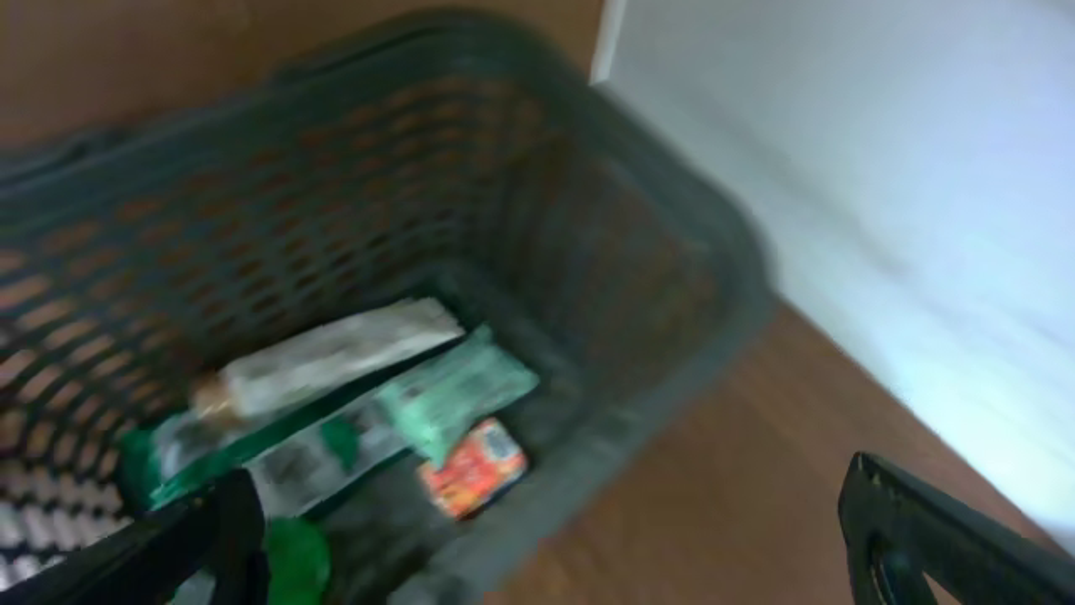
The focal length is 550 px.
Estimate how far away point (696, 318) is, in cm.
35.6
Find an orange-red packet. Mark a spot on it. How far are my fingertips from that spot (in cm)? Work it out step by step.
Where the fingertips would meet: pixel (533, 496), depth ≈ 9.5 cm
Orange-red packet: pixel (482, 469), depth ≈ 45.3 cm
Ahead = object depth − fingertip depth = 45.3 − 9.5 = 35.8 cm
Right of the fingertips ≈ -4.6 cm
Down from the fingertips ≈ 10.4 cm
Distance = √(ahead² + right² + down²) = √(35.8² + (-4.6)² + 10.4²) = 37.6 cm
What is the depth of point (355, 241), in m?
0.467
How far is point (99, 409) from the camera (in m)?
0.388
